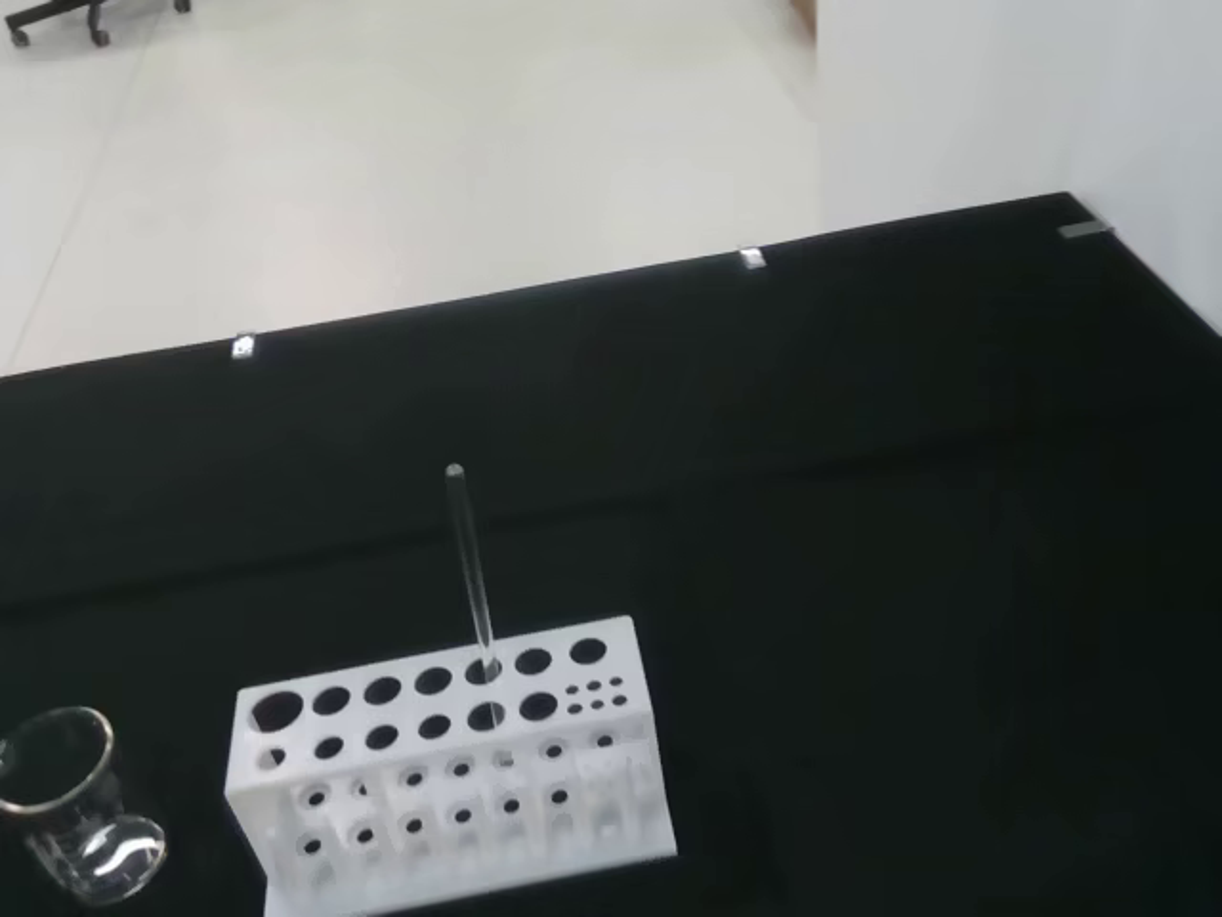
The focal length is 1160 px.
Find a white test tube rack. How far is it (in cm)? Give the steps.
Location: (453, 780)
Endpoints: (235, 817), (656, 735)
Apparent span = sqrt((656 - 235)^2 + (817 - 735)^2) = 429 px
Actual span: about 22.8 cm
Distance = focal length * actual span / apparent span = 1160 * 22.8 / 429 = 61.7 cm
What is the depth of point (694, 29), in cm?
352.5
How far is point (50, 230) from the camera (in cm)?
290.7
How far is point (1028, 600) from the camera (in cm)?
77.0
